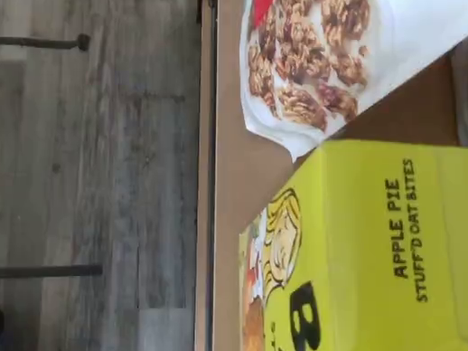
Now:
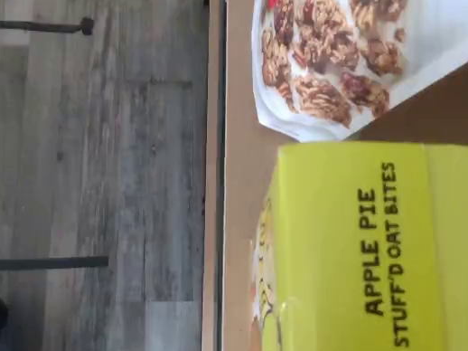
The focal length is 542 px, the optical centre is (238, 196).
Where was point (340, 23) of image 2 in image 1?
[314, 40]
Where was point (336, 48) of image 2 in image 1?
[311, 62]
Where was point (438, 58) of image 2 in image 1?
[394, 70]
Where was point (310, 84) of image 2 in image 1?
[290, 94]
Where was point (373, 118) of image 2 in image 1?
[345, 123]
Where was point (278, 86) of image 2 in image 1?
[263, 96]
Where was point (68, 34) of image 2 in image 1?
[64, 50]
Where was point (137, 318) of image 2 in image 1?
[131, 326]
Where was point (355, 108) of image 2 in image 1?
[329, 114]
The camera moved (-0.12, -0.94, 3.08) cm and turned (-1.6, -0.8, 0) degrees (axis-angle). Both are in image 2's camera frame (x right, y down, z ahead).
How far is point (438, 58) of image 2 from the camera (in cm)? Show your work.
In image 1: (394, 70)
Lens distortion: small
Without the rotation = (394, 70) rotated by (1.6, 0.8, 0) degrees = (403, 53)
Parallax in x = 403 - 438 = -35 px
Pixels from centre = 403 - 238 = 165 px
Depth = (focal length * move right - pixels from centre * move ahead) / parallax = (542 * (-0.12) - 165 * 3.08) / (-35) = (-65.04 - 508.2) / (-35) = -573.24 / (-35) = 16.4 cm
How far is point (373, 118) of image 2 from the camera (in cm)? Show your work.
In image 1: (345, 123)
Lens distortion: small
Without the rotation = (345, 123) rotated by (1.6, 0.8, 0) degrees = (353, 107)
Parallax in x = 353 - 373 = -20 px
Pixels from centre = 353 - 238 = 115 px
Depth = (focal length * move right - pixels from centre * move ahead) / parallax = (542 * (-0.12) - 115 * 3.08) / (-20) = (-65.04 - 354.2) / (-20) = -419.24 / (-20) = 21.0 cm
